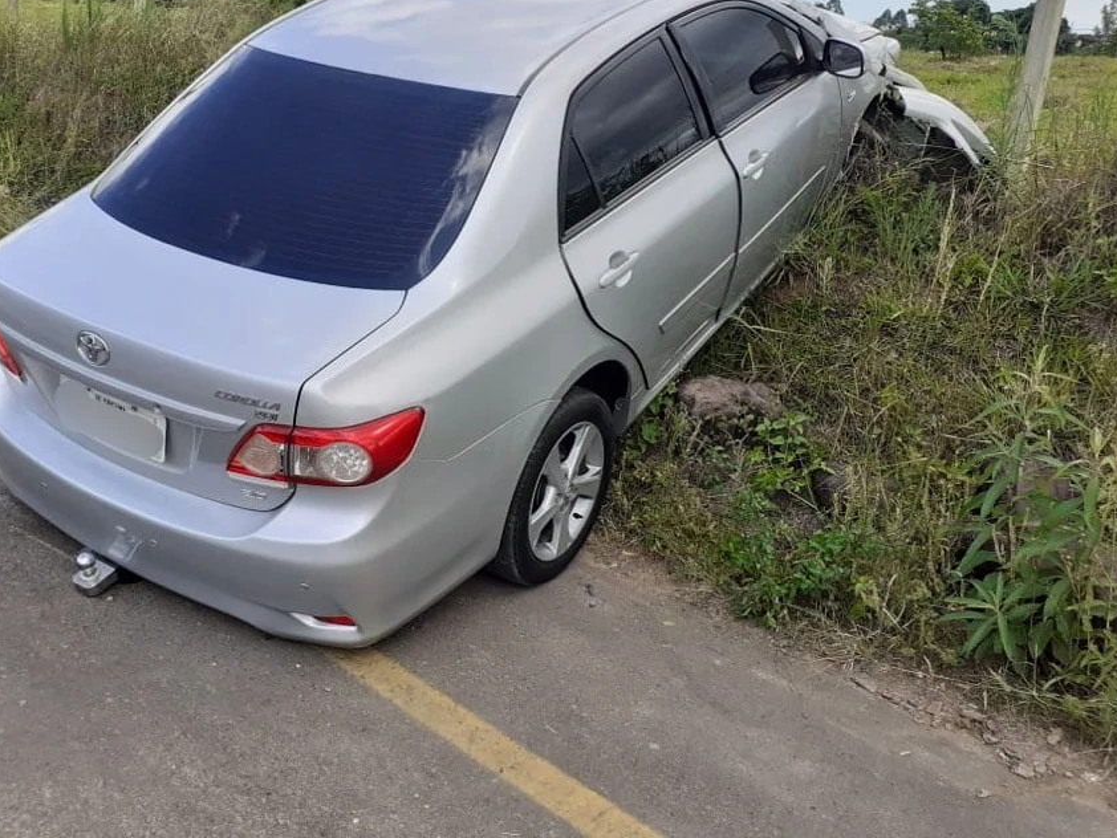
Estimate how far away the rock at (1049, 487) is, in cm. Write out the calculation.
Endpoints: (1014, 489), (1077, 489)
True span ~ 20.8 cm
Span in pixels = 1077 - 1014 = 63 px
Focal length ~ 1120 px
Depth = focal length * true span / span in pixels = 1120 * 20.8 / 63 = 369.8 cm
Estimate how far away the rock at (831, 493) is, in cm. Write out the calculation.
Endpoints: (827, 470), (827, 513)
True span ~ 15.4 cm
Span in pixels = 513 - 470 = 43 px
Depth = focal length * true span / span in pixels = 1120 * 15.4 / 43 = 401.1 cm
